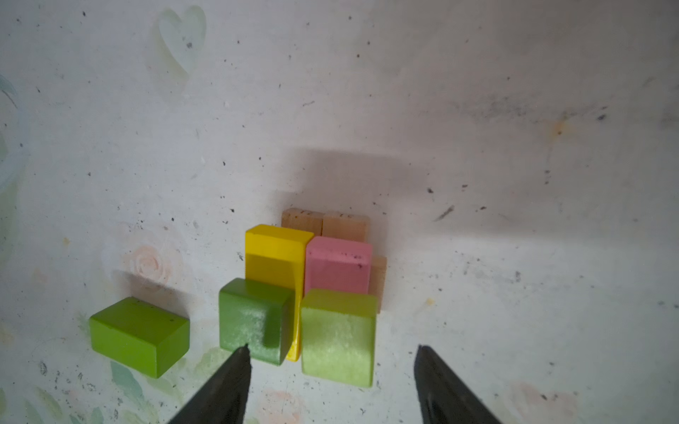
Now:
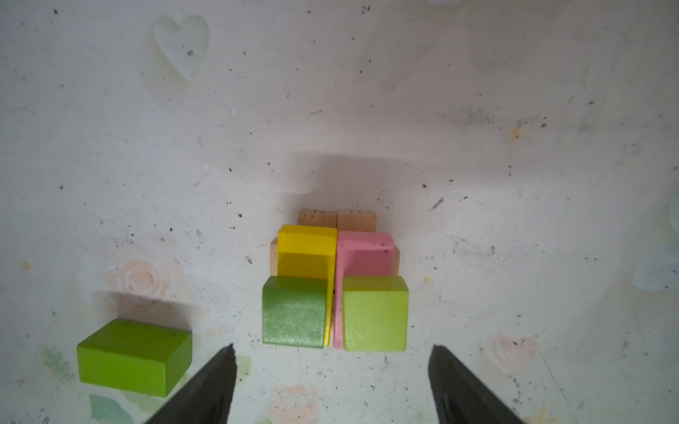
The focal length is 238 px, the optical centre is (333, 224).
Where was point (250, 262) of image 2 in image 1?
[242, 259]
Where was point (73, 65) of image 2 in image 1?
[96, 62]
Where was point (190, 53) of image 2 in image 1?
[189, 45]
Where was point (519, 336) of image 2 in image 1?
[550, 389]
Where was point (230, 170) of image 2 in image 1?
[224, 163]
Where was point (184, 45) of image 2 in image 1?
[184, 38]
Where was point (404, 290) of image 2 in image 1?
[370, 316]
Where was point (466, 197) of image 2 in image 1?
[483, 208]
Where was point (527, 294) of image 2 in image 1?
[564, 339]
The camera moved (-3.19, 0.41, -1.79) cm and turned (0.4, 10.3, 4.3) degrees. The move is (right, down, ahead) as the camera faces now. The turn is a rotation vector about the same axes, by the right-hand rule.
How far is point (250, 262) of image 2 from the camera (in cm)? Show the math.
Match in image 1: (242, 259)
Lens distortion: small
With the camera's turn undone = (242, 259) rotated by (-0.4, -10.3, -4.3) degrees = (192, 273)
Shift in x = 192 − 250 = -58 px
Pixels from centre = 192 − 333 = -141 px
Depth = (focal length × move right − pixels from centre × move ahead) ÷ shift = (238 × (-3.19) − (-141) × (-1.79)) ÷ (-58) = (-759.22 − 252.39) ÷ (-58) = -1011.61 ÷ (-58) = 17.4 cm
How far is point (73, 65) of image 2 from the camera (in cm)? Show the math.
Match in image 1: (96, 62)
Lens distortion: small, but non-square pixels can throw off triangulation
Depth ≈ 14.7 cm
